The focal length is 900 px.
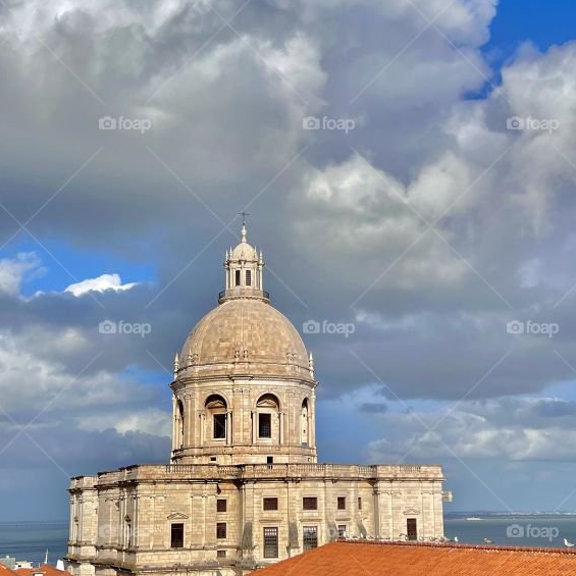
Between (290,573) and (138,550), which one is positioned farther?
(138,550)

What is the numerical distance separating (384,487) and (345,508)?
3288 mm

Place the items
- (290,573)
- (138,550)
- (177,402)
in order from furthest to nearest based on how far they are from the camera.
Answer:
(177,402) > (138,550) > (290,573)

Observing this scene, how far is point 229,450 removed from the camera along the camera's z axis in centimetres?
6422

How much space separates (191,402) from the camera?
6706 cm

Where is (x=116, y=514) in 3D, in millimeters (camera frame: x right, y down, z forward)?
(-12535, 16677, 65481)

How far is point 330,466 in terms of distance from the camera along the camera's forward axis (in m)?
63.0

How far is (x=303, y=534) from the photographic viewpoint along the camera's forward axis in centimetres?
6121

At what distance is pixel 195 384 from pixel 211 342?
11.3 feet

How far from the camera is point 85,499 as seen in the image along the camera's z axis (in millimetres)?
71939

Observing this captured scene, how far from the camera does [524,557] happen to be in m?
21.9

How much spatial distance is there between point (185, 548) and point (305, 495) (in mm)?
8910

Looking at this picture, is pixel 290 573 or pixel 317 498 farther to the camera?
pixel 317 498

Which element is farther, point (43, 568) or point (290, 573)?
point (43, 568)

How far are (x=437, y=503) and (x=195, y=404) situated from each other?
19.4m

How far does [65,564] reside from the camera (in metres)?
79.1

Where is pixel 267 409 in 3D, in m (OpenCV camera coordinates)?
(-1.50, 9.10, 66.22)

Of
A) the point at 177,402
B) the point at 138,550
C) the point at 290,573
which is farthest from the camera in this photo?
the point at 177,402

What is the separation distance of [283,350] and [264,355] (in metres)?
1.70

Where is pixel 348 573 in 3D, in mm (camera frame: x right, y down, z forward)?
(1817, 8649, 26758)

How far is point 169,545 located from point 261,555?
6.24m

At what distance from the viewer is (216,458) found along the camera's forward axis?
6460 centimetres

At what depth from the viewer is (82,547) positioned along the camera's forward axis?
71285 millimetres
